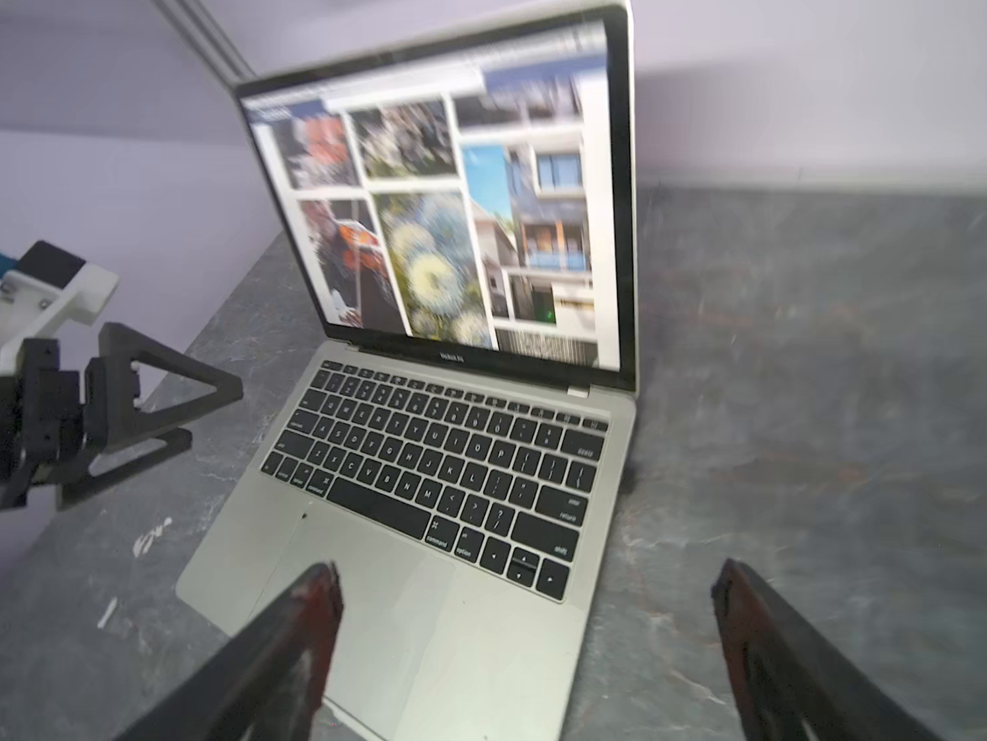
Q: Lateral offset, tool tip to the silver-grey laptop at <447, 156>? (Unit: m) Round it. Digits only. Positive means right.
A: -0.05
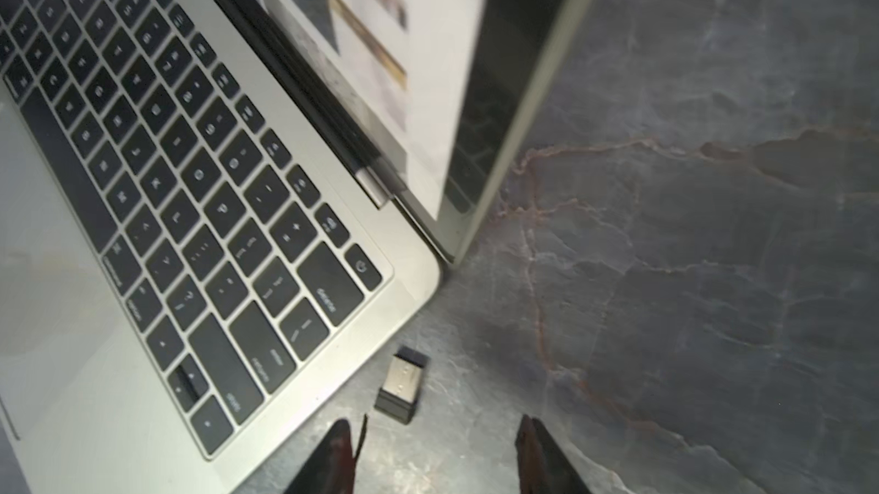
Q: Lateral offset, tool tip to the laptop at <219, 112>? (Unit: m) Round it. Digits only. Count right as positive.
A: -0.09
